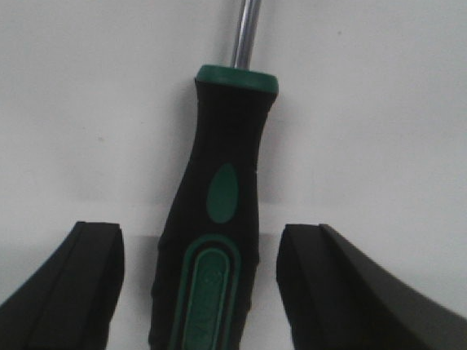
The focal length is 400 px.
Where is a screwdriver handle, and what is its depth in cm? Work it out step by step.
Position in the image: (209, 242)
Edge pixels: (171, 208), (258, 220)
Size in pixels = √((258 − 171)² + (220 − 208)²) = 88 px
Real size ≈ 2.6 cm
Depth = focal length × real size / size in pixels = 400 × 2.6 / 88 = 11.8 cm
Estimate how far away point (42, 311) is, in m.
0.074
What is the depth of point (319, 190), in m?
0.138
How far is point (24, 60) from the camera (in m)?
0.127
